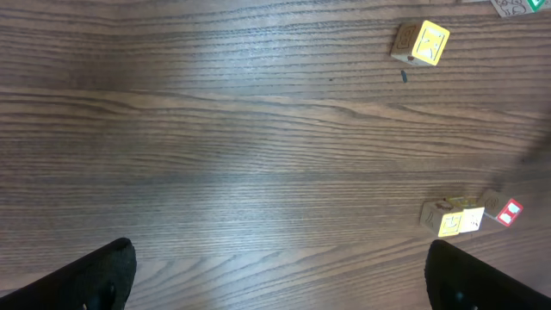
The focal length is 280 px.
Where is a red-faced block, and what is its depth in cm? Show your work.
Location: (504, 207)
Endpoints: (493, 218), (505, 195)
Size in pixels = √((505 − 493)² + (218 − 195)²) = 26 px
True size ≈ 3.2 cm
Depth = focal length × true size / size in pixels = 280 × 3.2 / 26 = 34.5 cm
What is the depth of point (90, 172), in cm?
22.9
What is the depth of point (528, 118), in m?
0.335
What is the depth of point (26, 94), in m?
0.201
